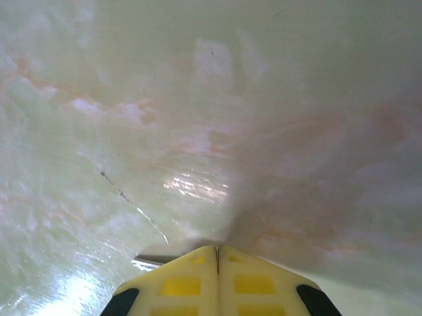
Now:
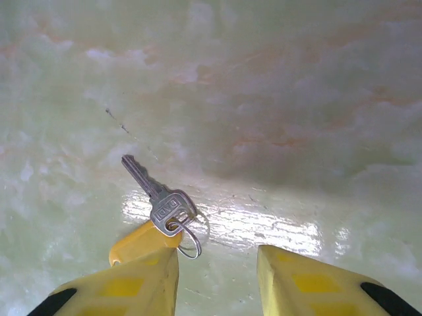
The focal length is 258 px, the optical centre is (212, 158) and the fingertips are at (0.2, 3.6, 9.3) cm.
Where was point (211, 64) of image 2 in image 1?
[230, 131]
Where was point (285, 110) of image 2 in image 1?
[339, 206]
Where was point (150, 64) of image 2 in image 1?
[147, 123]
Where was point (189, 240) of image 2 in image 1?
out of view
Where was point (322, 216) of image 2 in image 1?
out of view
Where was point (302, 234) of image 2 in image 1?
out of view
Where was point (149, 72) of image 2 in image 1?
[147, 133]
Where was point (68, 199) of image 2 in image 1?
[74, 255]
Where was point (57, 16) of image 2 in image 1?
[36, 56]
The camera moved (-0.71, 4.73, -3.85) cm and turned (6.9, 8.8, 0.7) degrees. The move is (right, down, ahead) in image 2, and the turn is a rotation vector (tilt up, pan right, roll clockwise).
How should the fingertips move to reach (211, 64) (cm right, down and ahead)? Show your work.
Match in image 1: (230, 131)
Lens distortion: small
Without the rotation = (230, 131) rotated by (-6.9, -8.8, -0.7) degrees = (190, 162)
Shift in y = 162 - 64 = 98 px
Pixels from centre = 162 - 158 = 4 px
Depth = (focal length * move down - pixels from centre * move ahead) / shift = (258 * 4.73 - 4 * (-3.85)) / 98 = (1220.34 - (-15.4)) / 98 = 1235.74 / 98 = 12.6 cm
Right of the camera = (x - centre x) * depth / focal length = (211 - 212) * 12.6 / 258 = 0.0 cm
Down from the camera = (y - centre y) * depth / focal length = (64 - 158) * 12.6 / 258 = -4.6 cm
Offset = (right, down, depth) - fingertips = (0.0, -4.6, 12.6) - (0.2, 3.6, 9.3) = (-0.2, -8.2, 3.3) cm
Would the fingertips close on that exact spot? no
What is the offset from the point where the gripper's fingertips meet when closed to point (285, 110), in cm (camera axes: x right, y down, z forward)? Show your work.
Match in image 1: (339, 206)
Lens distortion: small
Without the rotation = (339, 206) rotated by (-6.9, -8.8, -0.7) degrees = (296, 234)
Shift in y = 234 - 110 = 124 px
Pixels from centre = 234 - 158 = 76 px
Depth = (focal length * move down - pixels from centre * move ahead) / shift = (258 * 4.73 - 76 * (-3.85)) / 124 = (1220.34 - (-292.6)) / 124 = 1512.94 / 124 = 12.2 cm
Right of the camera = (x - centre x) * depth / focal length = (285 - 212) * 12.2 / 258 = 3.5 cm
Down from the camera = (y - centre y) * depth / focal length = (110 - 158) * 12.2 / 258 = -2.3 cm
Offset = (right, down, depth) - fingertips = (3.5, -2.3, 12.2) - (0.2, 3.6, 9.3) = (3.3, -5.9, 2.9) cm
Would the fingertips close on that exact spot? no
